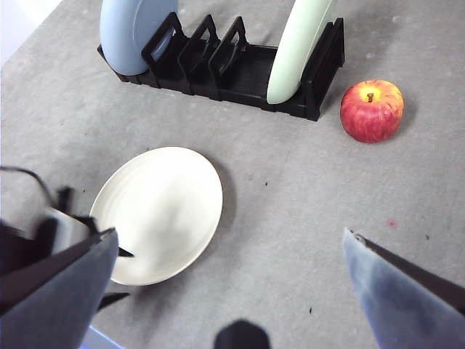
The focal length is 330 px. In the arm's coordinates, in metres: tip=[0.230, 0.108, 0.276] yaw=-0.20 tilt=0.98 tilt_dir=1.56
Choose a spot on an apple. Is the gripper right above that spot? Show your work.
Apple: pixel (372, 110)
Going straight down, the gripper lands at: (301, 332)
Gap right in the image ~ 0.109 m
Gap up in the image ~ 0.216 m
Image right, in the arm's axes = (cos(yaw), sin(yaw)) = (cos(-0.20), sin(-0.20)) = (0.980, -0.199)
Image up, in the arm's axes = (-sin(yaw), cos(yaw)) = (0.199, 0.980)
Move = gap right * image right + gap up * image up = 0.109 * (0.980, -0.199) + 0.216 * (0.199, 0.980) = (0.150, 0.190) m
Goal = tip + move = (0.230, 0.108) + (0.150, 0.190) = (0.380, 0.298) m
Length of the move = sqrt(0.150**2 + 0.190**2) = 0.242 m
Lined up (within 0.02 m)? 0.242 >= 0.02, so no
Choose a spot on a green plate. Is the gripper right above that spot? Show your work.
Green plate: pixel (298, 47)
Going straight down, the gripper lands at: (301, 332)
Gap right in the image ~ 0.036 m
Gap up in the image ~ 0.249 m
Image right, in the arm's axes = (cos(yaw), sin(yaw)) = (cos(-0.20), sin(-0.20)) = (0.980, -0.199)
Image up, in the arm's axes = (-sin(yaw), cos(yaw)) = (0.199, 0.980)
Move = gap right * image right + gap up * image up = 0.036 * (0.980, -0.199) + 0.249 * (0.199, 0.980) = (0.085, 0.237) m
Goal = tip + move = (0.230, 0.108) + (0.085, 0.237) = (0.315, 0.345) m
Length of the move = sqrt(0.085**2 + 0.237**2) = 0.252 m
Lined up (within 0.02 m)? 0.252 >= 0.02, so no
